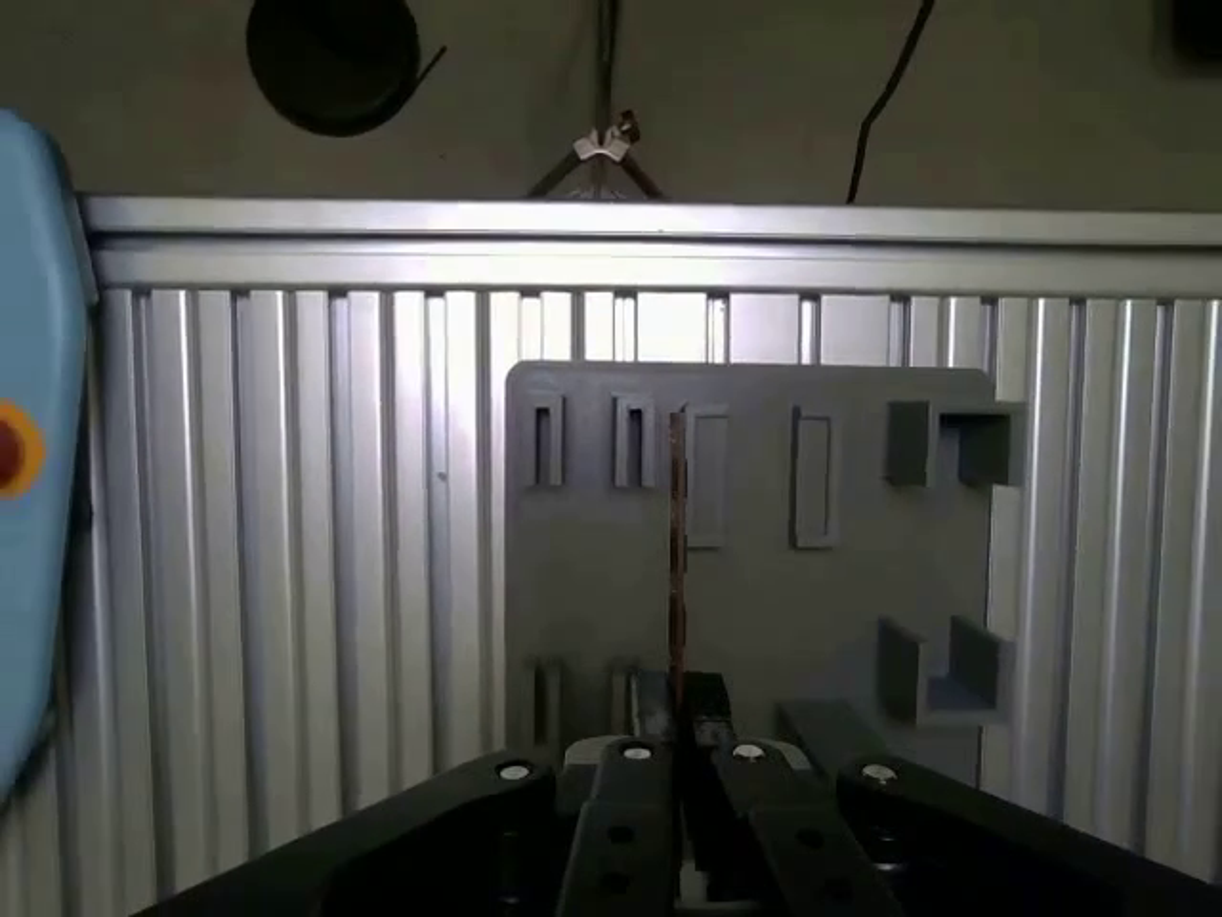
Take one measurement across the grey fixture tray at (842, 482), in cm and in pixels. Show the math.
True size ≈ 20.5 cm
Edge pixels: (507, 550), (986, 576)
Size in the image = √((986 - 507)² + (576 - 550)²) = 480 px
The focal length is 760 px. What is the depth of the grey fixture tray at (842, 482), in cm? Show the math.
Distance from the camera = focal length × true size / size in the image = 760 × 20.5 / 480 = 32.5 cm
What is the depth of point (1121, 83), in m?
1.177
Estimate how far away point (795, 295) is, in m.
0.318
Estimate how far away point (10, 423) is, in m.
0.272
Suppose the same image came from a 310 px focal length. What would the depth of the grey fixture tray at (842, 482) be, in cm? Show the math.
Distance from the camera = focal length × true size / size in the image = 310 × 20.5 / 480 = 13.2 cm
